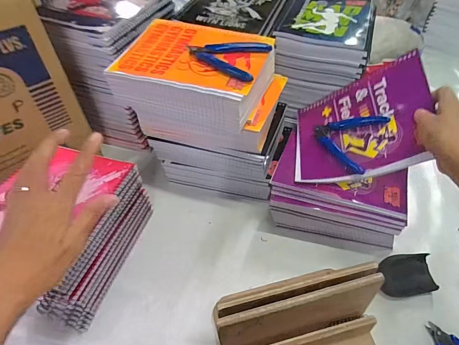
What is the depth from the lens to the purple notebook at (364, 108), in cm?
46.5
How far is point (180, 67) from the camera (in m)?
0.463
